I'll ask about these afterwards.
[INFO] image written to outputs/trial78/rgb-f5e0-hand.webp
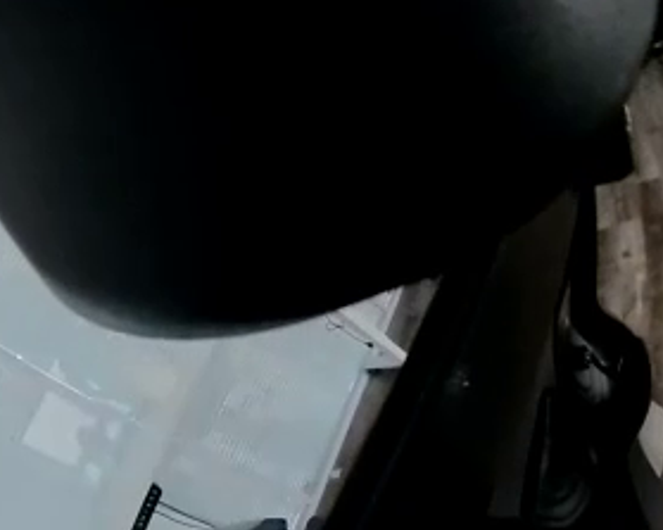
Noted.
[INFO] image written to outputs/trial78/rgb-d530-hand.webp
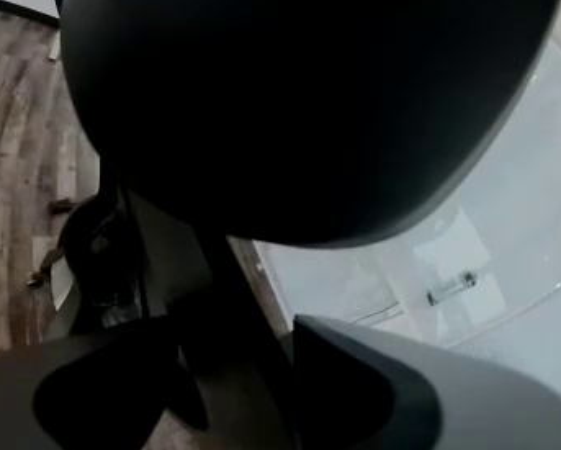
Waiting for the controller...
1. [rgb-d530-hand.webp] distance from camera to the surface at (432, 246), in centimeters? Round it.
The camera is 125 centimetres from the surface at (432, 246).
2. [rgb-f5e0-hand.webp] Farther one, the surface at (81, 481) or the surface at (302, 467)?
The surface at (302, 467) is further.
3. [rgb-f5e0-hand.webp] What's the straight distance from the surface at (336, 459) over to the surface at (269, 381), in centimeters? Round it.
Looks like 53 centimetres.
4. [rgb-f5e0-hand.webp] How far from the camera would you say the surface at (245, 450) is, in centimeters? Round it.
Somewhere near 135 centimetres.
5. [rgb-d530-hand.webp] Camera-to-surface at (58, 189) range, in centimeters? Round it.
Maybe 92 centimetres.
